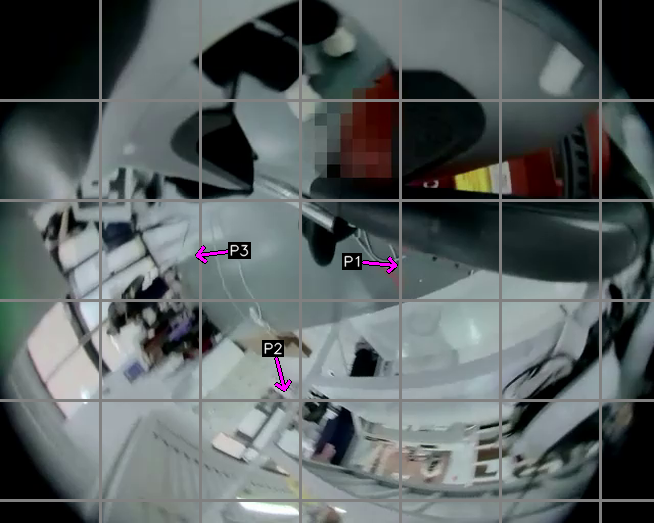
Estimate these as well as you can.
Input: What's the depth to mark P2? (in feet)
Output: 9.9 feet
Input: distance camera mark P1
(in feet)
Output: 1.9 feet
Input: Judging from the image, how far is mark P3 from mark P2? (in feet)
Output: 11.9 feet
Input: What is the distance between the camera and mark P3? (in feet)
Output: 4.2 feet
